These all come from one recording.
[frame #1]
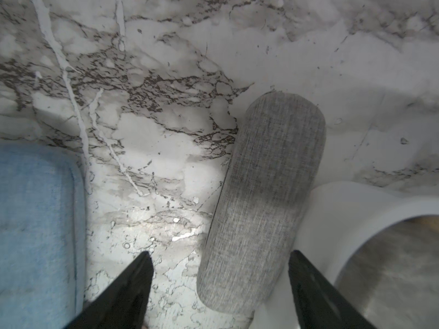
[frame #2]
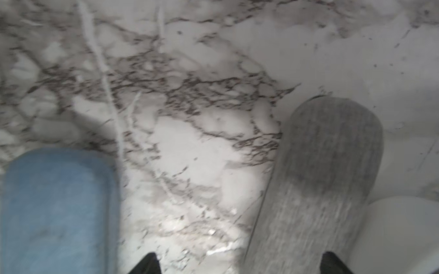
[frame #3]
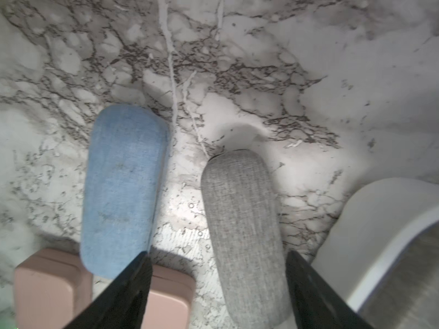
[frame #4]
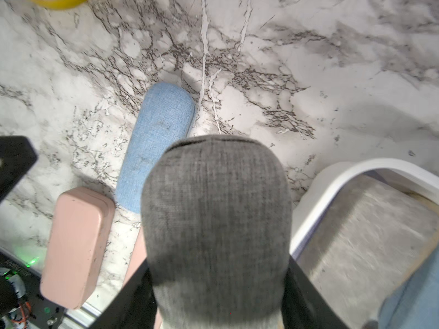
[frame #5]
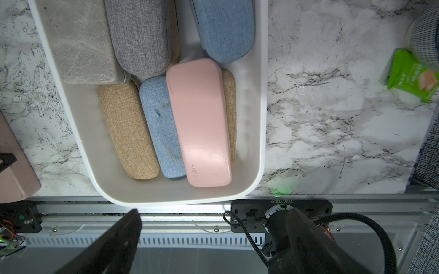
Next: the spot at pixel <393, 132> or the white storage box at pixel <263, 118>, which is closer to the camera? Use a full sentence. Depth-wise, of the spot at pixel <393, 132> and the white storage box at pixel <263, 118>, the nearer is the white storage box at pixel <263, 118>.
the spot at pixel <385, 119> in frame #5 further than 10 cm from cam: Yes
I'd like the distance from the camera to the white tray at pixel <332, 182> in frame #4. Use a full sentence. The camera sees the white tray at pixel <332, 182> in frame #4 at a depth of 17.2 cm.
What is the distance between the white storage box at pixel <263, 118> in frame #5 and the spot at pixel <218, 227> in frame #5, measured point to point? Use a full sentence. The white storage box at pixel <263, 118> in frame #5 and the spot at pixel <218, 227> in frame #5 sit about 25.0 cm from each other.
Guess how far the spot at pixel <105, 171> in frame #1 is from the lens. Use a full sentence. The spot at pixel <105, 171> in frame #1 is at a depth of 14.5 cm.
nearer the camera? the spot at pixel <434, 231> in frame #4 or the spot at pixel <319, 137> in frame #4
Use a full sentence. Looking at the spot at pixel <434, 231> in frame #4 and the spot at pixel <319, 137> in frame #4, the camera sits closer to the spot at pixel <434, 231> in frame #4.
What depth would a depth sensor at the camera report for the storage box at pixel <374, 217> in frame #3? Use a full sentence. The z-distance from the camera to the storage box at pixel <374, 217> in frame #3 is 13.0 cm.
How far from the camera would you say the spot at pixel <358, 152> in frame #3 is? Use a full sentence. The camera is separated from the spot at pixel <358, 152> in frame #3 by 16.5 cm.
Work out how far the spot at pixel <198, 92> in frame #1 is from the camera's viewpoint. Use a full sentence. The depth of the spot at pixel <198, 92> in frame #1 is 13.9 cm.
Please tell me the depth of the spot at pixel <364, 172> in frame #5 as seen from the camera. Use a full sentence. By my estimate, the spot at pixel <364, 172> in frame #5 is 29.7 cm from the camera.
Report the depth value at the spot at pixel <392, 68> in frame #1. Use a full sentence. The image puts the spot at pixel <392, 68> in frame #1 at a depth of 14.6 cm.
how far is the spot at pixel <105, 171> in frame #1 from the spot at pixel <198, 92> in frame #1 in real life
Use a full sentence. Between the spot at pixel <198, 92> in frame #1 and the spot at pixel <105, 171> in frame #1, the distance is 9.2 cm.
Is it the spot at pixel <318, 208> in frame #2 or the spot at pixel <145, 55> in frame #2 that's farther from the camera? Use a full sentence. Between the spot at pixel <318, 208> in frame #2 and the spot at pixel <145, 55> in frame #2, the greater distance from the camera belongs to the spot at pixel <145, 55> in frame #2.
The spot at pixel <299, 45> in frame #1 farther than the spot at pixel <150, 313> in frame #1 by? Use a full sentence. The depth offset of the spot at pixel <299, 45> in frame #1 relative to the spot at pixel <150, 313> in frame #1 is 5.4 cm.
